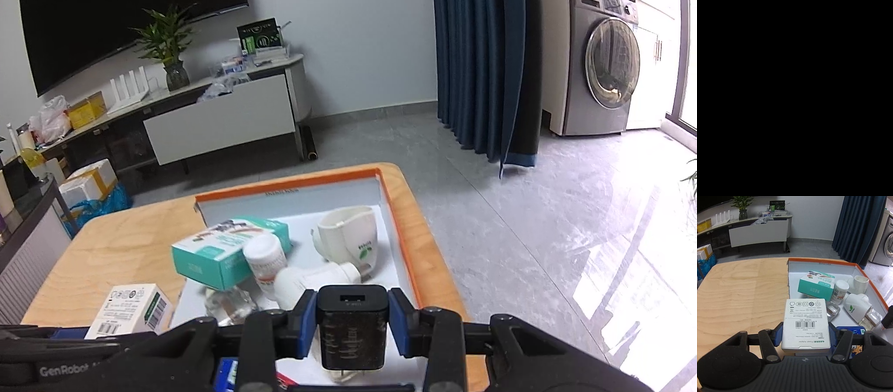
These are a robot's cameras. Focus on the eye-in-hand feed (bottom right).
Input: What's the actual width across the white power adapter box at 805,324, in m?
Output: approximately 0.055 meters
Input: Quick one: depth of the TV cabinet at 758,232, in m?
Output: approximately 0.894 meters
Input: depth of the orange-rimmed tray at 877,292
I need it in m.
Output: approximately 0.261 meters
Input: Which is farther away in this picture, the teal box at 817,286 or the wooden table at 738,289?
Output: the wooden table
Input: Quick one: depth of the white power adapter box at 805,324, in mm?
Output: approximately 134 millimeters
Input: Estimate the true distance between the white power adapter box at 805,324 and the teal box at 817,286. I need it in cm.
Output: approximately 10.3 centimeters
